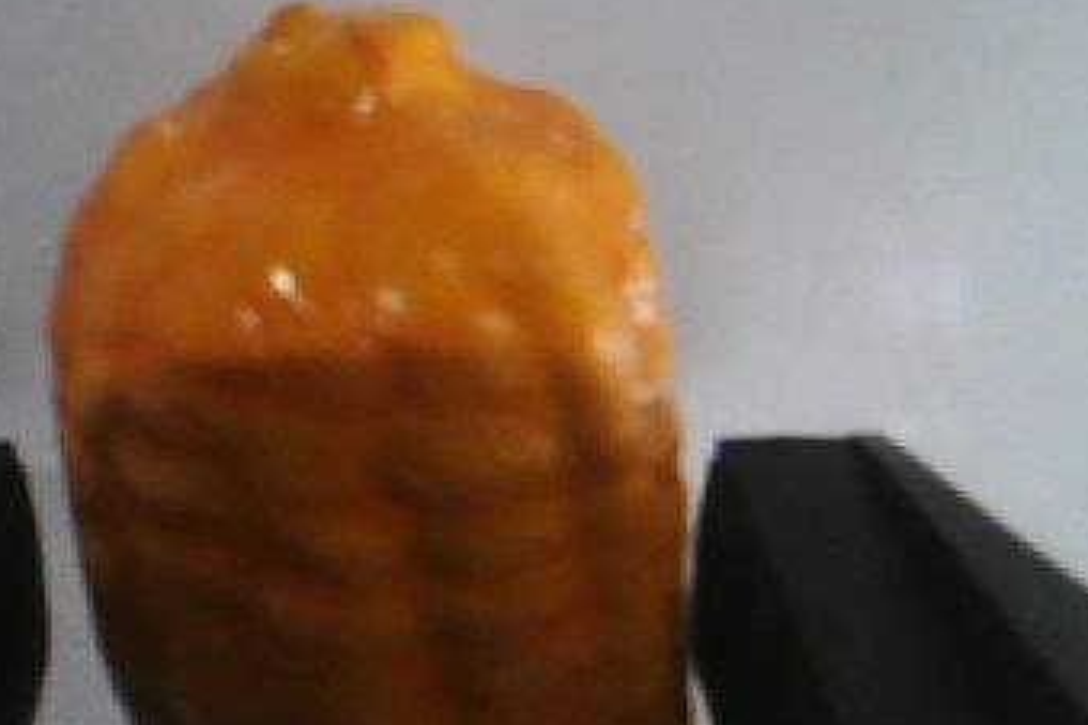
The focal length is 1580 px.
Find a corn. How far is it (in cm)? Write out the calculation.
Pixel: (373, 437)
Endpoints: (72, 491), (675, 465)
Span in the image = sqrt((675 - 72)^2 + (491 - 465)^2) = 604 px
Real span ≈ 3.9 cm
Distance from the camera = focal length * real span / span in the image = 1580 * 3.9 / 604 = 10.2 cm
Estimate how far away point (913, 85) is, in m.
0.14
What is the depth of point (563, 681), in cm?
9.9
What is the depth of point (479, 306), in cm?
9.5
